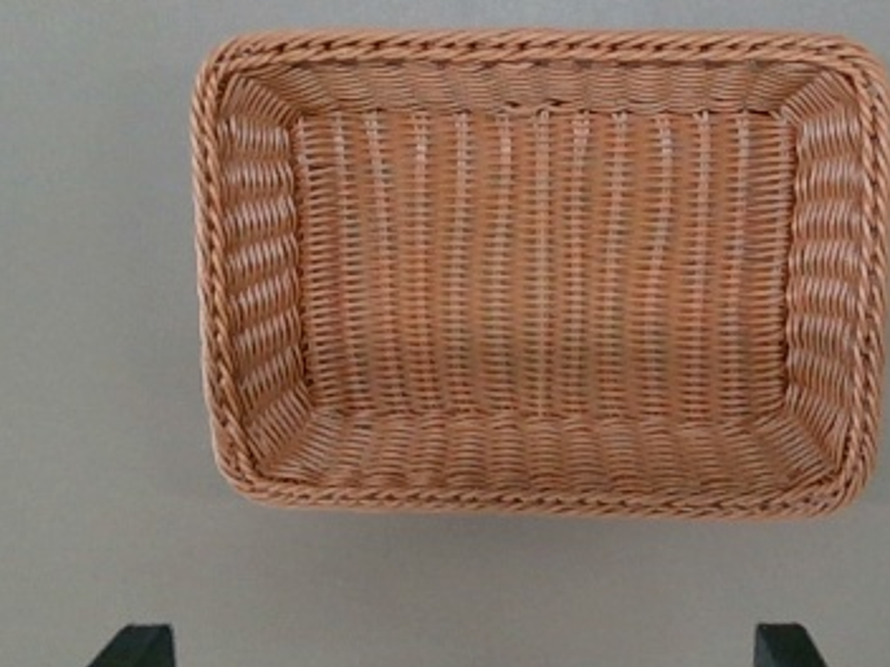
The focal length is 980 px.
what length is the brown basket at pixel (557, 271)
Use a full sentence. Physically, the brown basket at pixel (557, 271) is about 344 mm in length.
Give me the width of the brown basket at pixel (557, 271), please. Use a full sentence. The brown basket at pixel (557, 271) is roughly 245 mm across.
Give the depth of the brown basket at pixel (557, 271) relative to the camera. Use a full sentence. The camera sees the brown basket at pixel (557, 271) at a depth of 549 mm.
